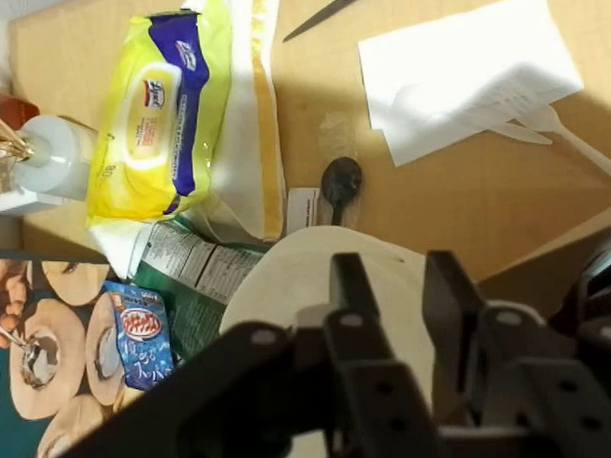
Prompt: What is the longest measurement of the yellow packet? Tell me briefly.
Response: Somewhere around 20.7 cm.

